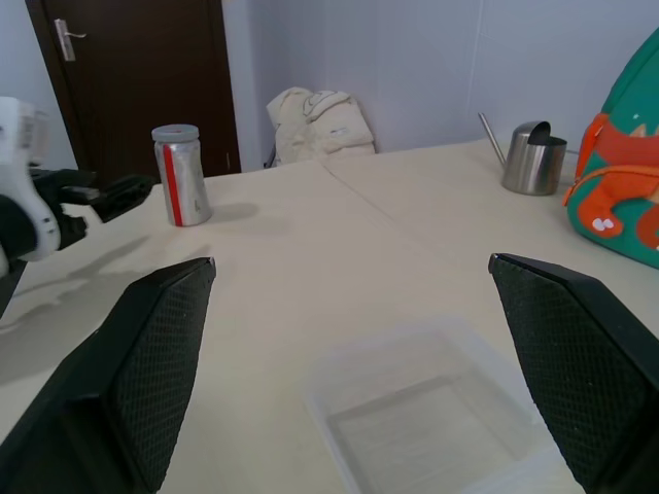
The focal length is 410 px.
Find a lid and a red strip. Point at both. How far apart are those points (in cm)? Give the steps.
Lid: pixel (179, 133), depth ≈ 45.5 cm
Red strip: pixel (170, 174), depth ≈ 46.2 cm
Difference across the image ≈ 4.6 cm
Depth difference = 46.2 - 45.5 = 0.7 cm
Distance = √(difference across the image² + depth difference²) = √(4.6² + 0.7²) = 4.7 cm
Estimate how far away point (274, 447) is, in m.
0.228
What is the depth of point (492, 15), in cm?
82.4
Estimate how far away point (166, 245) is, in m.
0.446
